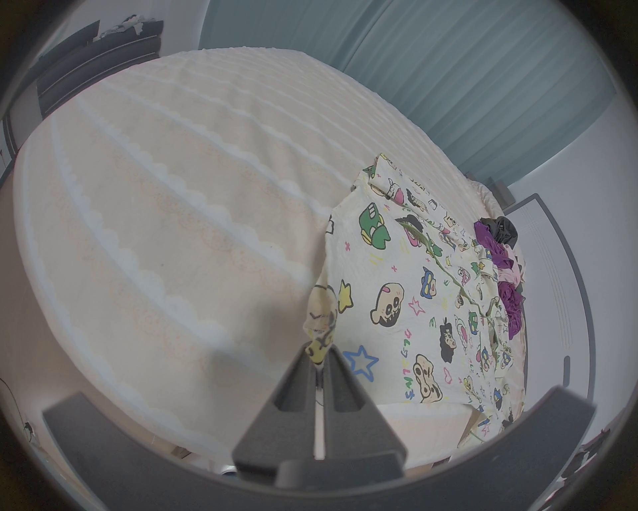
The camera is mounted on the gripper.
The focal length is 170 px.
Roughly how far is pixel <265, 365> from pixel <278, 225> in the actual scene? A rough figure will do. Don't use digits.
Five inches.
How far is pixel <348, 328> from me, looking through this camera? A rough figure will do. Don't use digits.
Five inches.
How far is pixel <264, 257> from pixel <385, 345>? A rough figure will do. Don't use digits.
Five inches.
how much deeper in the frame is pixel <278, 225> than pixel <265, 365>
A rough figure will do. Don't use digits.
Two inches.
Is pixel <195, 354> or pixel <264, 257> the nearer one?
Pixel <195, 354>.
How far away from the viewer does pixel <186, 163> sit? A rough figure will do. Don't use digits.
Five inches.
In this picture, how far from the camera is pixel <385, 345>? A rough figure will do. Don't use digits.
Five inches.
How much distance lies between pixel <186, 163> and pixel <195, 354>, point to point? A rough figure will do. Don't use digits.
Seven inches.
